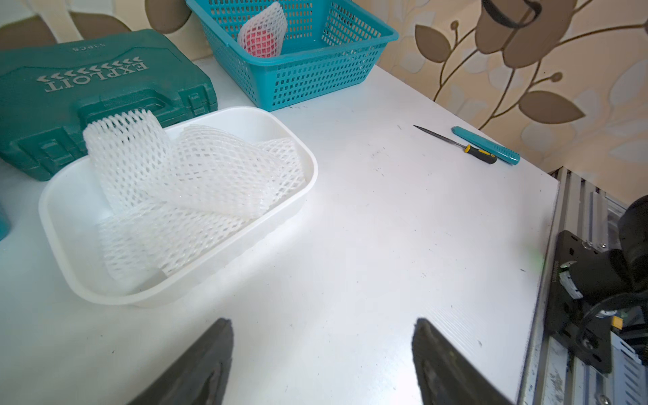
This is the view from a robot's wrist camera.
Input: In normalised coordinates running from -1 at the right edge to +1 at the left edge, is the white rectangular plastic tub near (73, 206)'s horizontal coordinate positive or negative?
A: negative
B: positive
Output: B
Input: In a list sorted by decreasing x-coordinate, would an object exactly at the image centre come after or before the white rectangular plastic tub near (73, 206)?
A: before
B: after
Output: A
